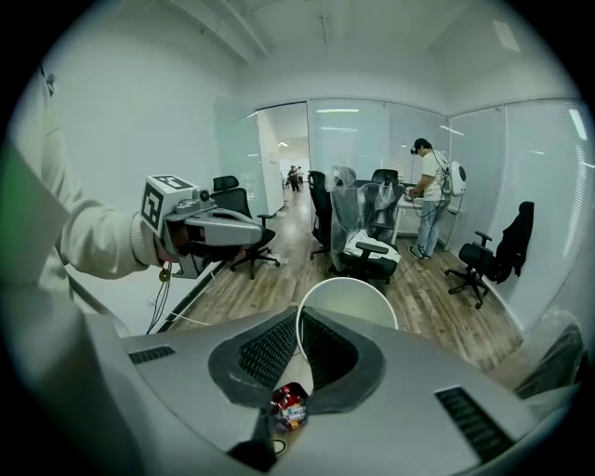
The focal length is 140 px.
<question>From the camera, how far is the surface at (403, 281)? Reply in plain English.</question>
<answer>Along the camera's viewing axis, the surface at (403, 281) is 55.3 inches out.</answer>
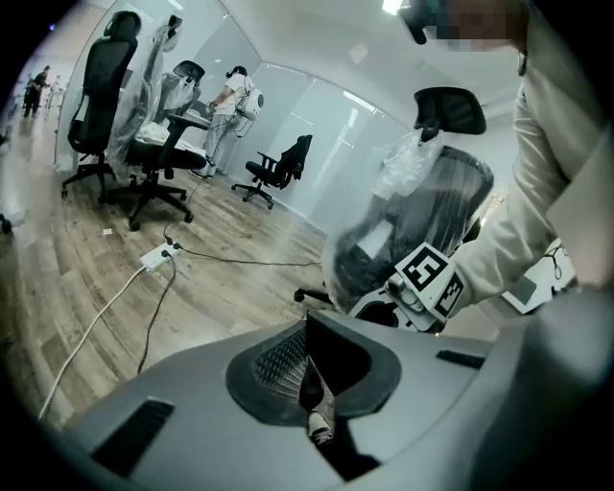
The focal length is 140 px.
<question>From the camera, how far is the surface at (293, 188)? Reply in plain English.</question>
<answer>Along the camera's viewing axis, the surface at (293, 188) is 93.8 inches out.</answer>
